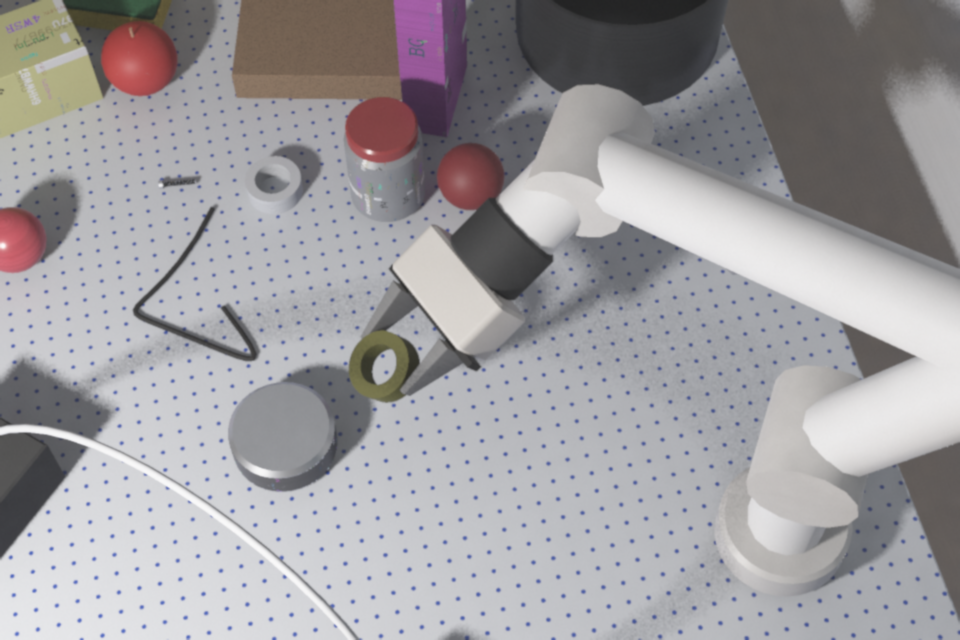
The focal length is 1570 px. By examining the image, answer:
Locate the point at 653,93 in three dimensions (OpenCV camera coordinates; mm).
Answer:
(159, -207, 1434)

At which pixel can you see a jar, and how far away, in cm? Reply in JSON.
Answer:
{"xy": [384, 159], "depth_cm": 130.2}

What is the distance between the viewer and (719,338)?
1323 mm

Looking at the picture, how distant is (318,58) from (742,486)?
0.554m

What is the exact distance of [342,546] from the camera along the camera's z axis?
1.231m

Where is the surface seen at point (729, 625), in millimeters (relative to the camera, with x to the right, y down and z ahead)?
(190, 233, 1197)

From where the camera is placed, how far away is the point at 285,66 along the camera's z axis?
56.33 inches

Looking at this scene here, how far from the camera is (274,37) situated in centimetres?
144.8

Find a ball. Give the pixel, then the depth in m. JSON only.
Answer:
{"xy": [20, 240], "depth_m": 1.320}

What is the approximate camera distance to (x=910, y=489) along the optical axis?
5.655 ft

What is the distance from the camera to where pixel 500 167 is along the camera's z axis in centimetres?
136.0

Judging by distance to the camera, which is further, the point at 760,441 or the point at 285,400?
the point at 285,400

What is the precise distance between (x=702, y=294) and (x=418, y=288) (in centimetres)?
28.2

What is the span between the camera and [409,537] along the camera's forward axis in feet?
4.051

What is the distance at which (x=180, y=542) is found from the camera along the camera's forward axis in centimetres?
123.4

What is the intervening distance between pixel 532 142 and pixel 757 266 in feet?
1.430

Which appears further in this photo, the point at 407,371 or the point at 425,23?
the point at 425,23

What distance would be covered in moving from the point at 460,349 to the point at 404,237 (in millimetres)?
233

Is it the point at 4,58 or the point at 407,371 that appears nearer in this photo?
the point at 407,371
